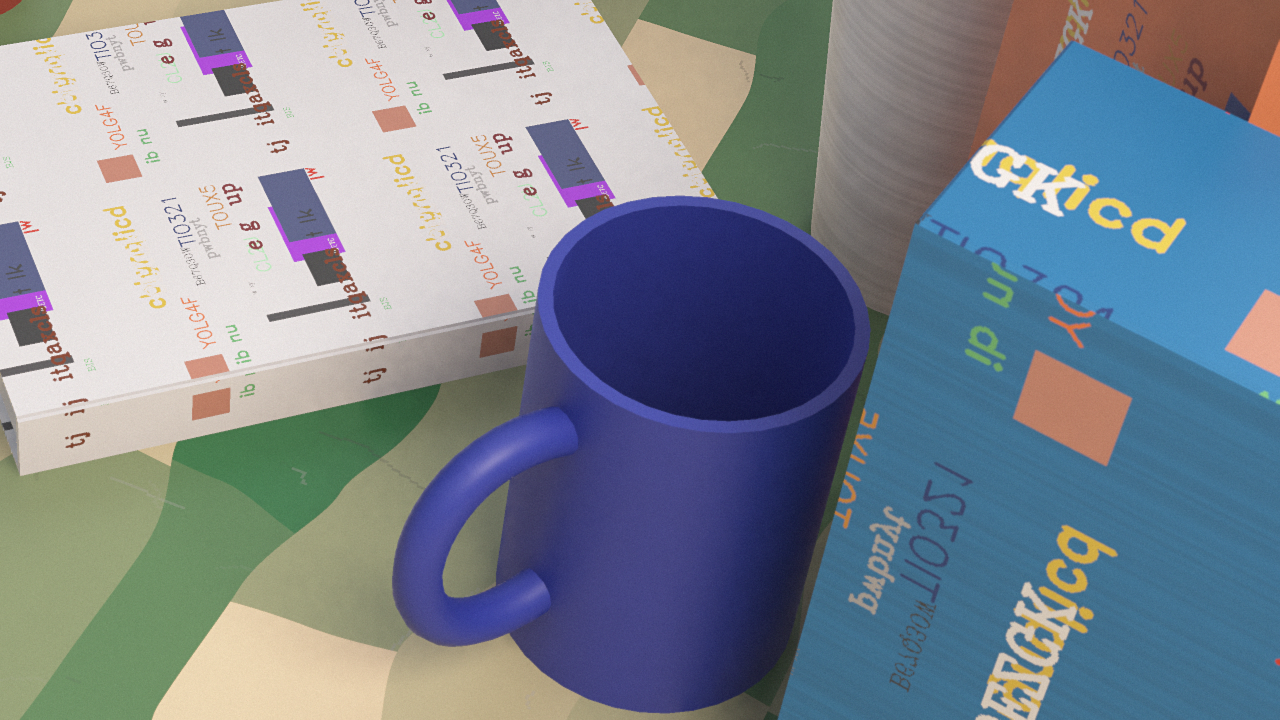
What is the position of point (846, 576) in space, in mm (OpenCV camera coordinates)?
(38, 39, 498)

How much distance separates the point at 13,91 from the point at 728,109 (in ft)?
0.60

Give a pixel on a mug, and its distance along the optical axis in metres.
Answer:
(637, 494), 0.528 metres

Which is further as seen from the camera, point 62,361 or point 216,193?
point 216,193

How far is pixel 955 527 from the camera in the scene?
476 millimetres

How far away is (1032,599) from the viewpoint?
47.6 cm

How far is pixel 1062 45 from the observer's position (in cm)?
53.0

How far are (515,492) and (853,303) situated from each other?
0.265 feet

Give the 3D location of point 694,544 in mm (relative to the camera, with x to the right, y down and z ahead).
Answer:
(11, 36, 536)

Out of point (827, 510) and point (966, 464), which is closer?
point (966, 464)

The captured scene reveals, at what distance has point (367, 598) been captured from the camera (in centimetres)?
58.6

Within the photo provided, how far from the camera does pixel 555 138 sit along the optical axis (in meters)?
0.67

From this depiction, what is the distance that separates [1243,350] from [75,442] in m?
0.28

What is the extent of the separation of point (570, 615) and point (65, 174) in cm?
17.2

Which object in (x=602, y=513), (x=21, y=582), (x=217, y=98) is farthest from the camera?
(x=217, y=98)

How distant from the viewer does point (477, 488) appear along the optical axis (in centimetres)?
51.7

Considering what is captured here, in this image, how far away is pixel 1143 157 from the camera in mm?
458

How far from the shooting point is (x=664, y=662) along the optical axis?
562mm
